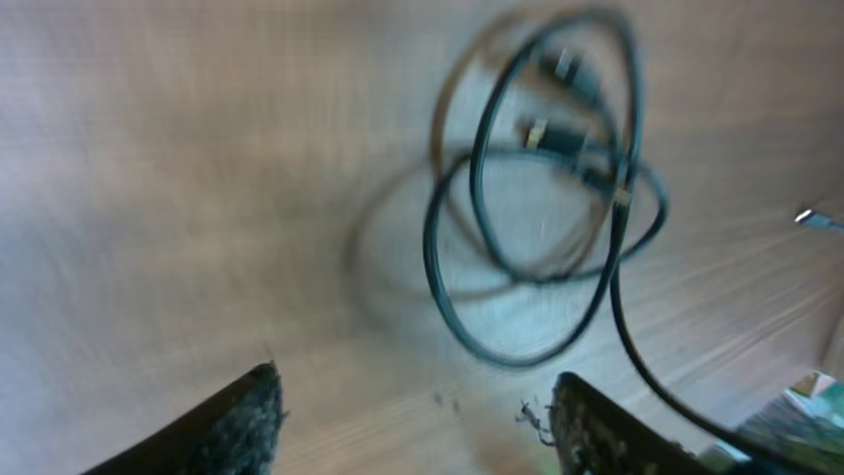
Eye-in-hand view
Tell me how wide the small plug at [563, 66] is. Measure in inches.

0.7 inches

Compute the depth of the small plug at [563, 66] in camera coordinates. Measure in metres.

0.212 metres

